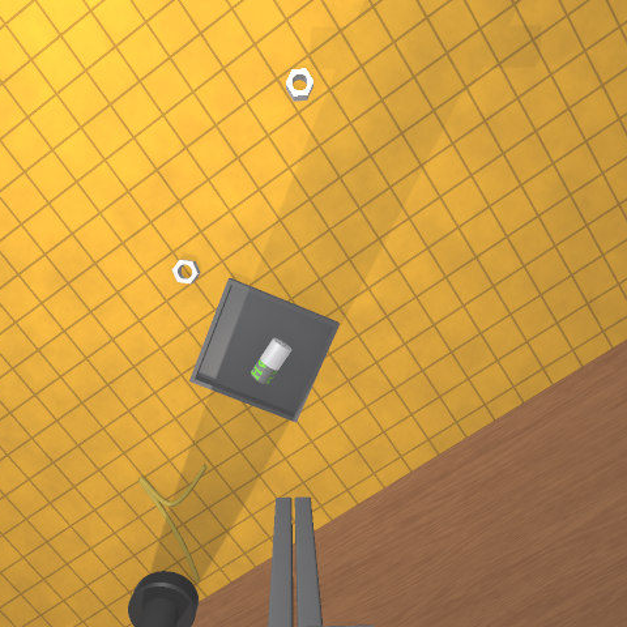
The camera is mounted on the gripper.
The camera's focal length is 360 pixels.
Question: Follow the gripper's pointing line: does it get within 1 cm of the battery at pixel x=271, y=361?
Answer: no

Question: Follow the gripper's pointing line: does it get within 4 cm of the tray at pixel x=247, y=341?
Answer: no

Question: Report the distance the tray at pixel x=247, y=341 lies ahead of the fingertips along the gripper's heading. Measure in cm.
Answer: 30.1 cm

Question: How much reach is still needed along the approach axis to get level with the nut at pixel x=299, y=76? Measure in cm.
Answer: 28.3 cm

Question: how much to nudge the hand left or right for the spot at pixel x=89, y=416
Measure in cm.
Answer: 25.3 cm left

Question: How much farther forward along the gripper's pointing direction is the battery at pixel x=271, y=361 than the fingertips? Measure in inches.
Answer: 10.8 in

